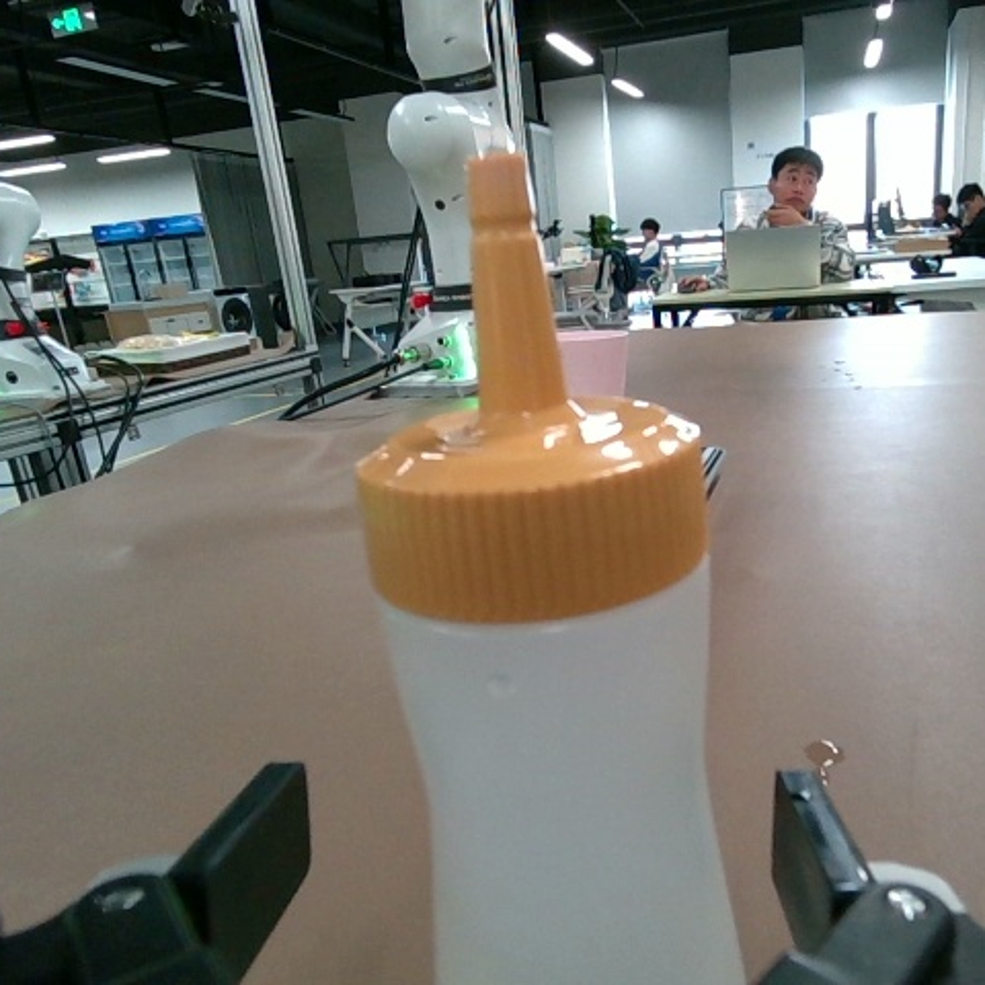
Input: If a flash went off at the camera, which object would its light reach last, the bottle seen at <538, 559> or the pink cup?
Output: the pink cup
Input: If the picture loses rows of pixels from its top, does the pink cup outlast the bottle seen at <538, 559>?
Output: no
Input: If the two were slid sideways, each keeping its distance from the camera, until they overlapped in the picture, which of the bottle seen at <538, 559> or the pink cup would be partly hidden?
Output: the pink cup
